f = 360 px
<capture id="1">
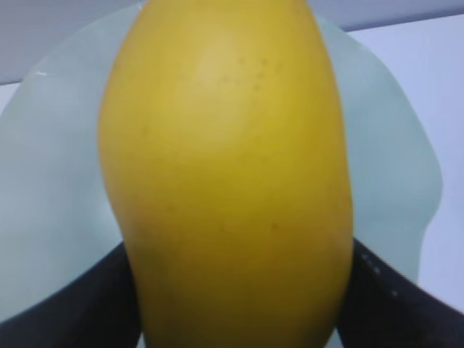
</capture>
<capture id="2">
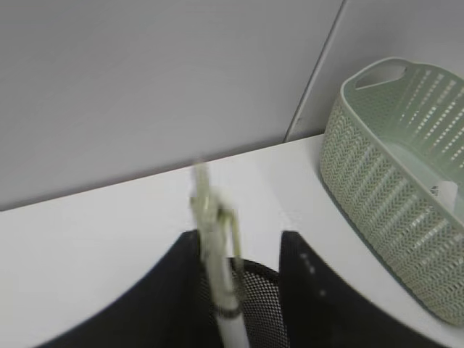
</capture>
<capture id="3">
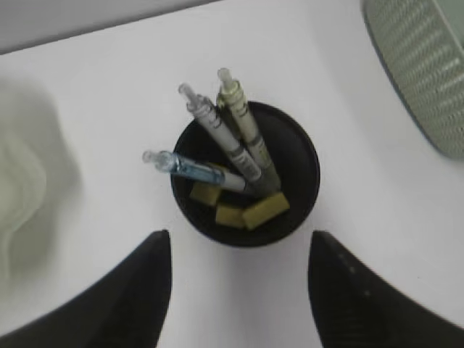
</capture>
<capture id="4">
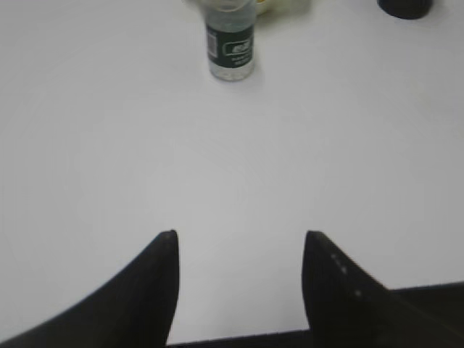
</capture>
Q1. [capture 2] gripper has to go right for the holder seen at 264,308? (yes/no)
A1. Yes.

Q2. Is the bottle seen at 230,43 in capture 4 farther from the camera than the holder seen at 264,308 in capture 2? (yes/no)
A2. Yes.

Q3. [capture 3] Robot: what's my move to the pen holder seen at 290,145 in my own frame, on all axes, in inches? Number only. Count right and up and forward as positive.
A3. [1.3, 0.3, 4.2]

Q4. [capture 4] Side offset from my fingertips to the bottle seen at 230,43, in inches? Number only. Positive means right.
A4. -0.3

